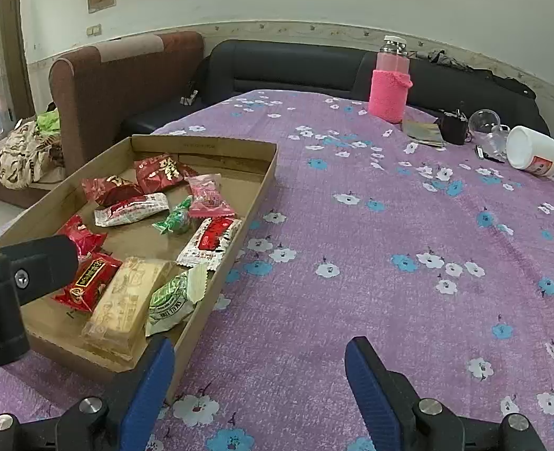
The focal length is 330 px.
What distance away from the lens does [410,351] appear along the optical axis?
192mm

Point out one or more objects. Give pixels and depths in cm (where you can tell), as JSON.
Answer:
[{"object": "tipped white jar", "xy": [533, 153]}, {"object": "pink-sleeved bottle", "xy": [390, 87], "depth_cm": 58.1}, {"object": "desk", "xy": [369, 314], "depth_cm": 21.9}, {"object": "purple flowered cloth", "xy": [448, 219], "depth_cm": 32.8}]

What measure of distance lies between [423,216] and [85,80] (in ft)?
4.353

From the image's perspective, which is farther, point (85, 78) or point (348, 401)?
point (85, 78)

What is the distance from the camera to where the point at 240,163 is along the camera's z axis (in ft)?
1.262

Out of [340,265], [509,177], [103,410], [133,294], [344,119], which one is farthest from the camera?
[344,119]

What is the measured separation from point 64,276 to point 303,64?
162.8cm

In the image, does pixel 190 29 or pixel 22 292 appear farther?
pixel 190 29

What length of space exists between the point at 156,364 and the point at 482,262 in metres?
0.304

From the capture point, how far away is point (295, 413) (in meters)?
0.155

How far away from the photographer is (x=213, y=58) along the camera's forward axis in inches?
62.43

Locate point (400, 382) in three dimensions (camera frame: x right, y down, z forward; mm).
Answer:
(37, 45, 81)

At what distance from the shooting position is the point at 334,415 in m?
0.155

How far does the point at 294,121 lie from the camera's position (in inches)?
22.96

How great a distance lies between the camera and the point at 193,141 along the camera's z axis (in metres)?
0.386

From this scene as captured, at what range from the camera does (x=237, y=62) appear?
1562 millimetres

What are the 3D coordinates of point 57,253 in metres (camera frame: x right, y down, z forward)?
(-0.072, 0.008, 0.089)

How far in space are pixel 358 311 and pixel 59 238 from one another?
0.634ft
